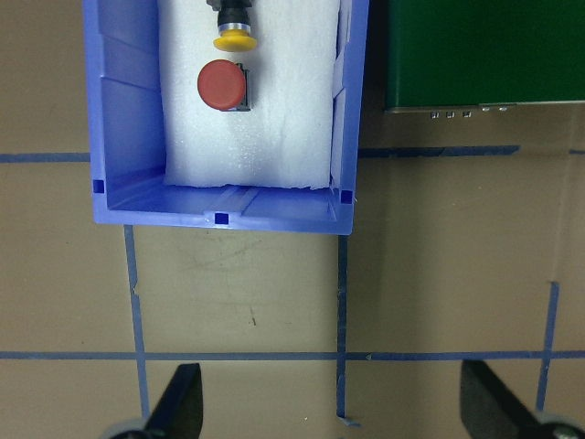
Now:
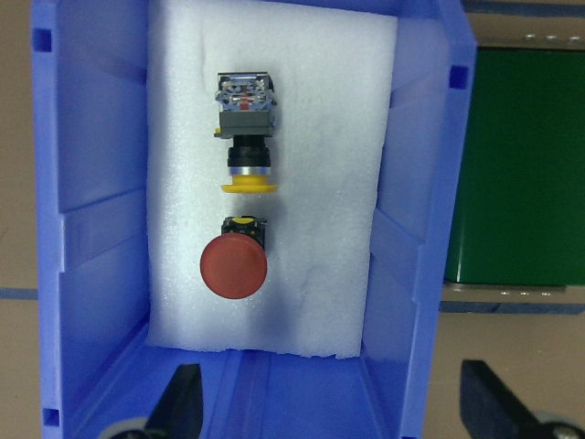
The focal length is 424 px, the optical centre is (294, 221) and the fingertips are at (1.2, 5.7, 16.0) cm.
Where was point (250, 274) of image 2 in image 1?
[233, 88]
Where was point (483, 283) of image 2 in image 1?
[416, 106]
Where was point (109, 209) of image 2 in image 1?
[132, 53]
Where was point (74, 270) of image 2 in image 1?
[110, 83]
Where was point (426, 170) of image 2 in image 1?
out of view
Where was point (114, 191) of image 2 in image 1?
[135, 44]
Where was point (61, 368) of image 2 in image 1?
[104, 150]
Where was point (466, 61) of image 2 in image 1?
out of view
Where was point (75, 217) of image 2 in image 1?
[109, 43]
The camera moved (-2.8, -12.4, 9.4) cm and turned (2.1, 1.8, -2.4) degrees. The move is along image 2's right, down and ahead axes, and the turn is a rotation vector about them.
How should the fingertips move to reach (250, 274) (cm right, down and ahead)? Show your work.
Same point in image 1: (233, 88)
Lens distortion: small
Corrected for the turn = (233, 88) rotated by (-2.1, -1.8, 2.4) degrees = (225, 102)
Disparity in y = 102 - 274 = -172 px
Pixels from centre = 102 - 221 = -119 px
Depth = (focal length × move down - pixels from centre × move ahead) / disparity = (424 × (-12.4) - (-119) × 9.4) / (-172) = (-5257.6 - (-1118.6)) / (-172) = -4139 / (-172) = 24.1 cm
Right of the camera = (x - centre x) × depth / focal length = (250 - 294) × 24.1 / 424 = -2.5 cm
Down from the camera = (y - centre y) × depth / focal length = (274 - 221) × 24.1 / 424 = 3.0 cm
Offset = (right, down, depth) - fingertips = (-2.5, 3.0, 24.1) - (1.2, 5.7, 16.0) = (-3.7, -2.7, 8.1) cm
Would the fingertips close on that exact spot? no
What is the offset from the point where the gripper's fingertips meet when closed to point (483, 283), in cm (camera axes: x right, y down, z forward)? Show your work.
Same point in image 1: (416, 106)
Lens distortion: small
Corrected for the turn = (416, 106) rotated by (-2.1, -1.8, 2.4) degrees = (405, 128)
Disparity in y = 128 - 283 = -155 px
Pixels from centre = 128 - 221 = -93 px
Depth = (focal length × move down - pixels from centre × move ahead) / disparity = (424 × (-12.4) - (-93) × 9.4) / (-155) = (-5257.6 - (-874.2)) / (-155) = -4383.4 / (-155) = 28.3 cm
Right of the camera = (x - centre x) × depth / focal length = (483 - 294) × 28.3 / 424 = 12.6 cm
Down from the camera = (y - centre y) × depth / focal length = (283 - 221) × 28.3 / 424 = 4.1 cm
Offset = (right, down, depth) - fingertips = (12.6, 4.1, 28.3) - (1.2, 5.7, 16.0) = (11.4, -1.6, 12.3) cm
Would the fingertips close on that exact spot? no
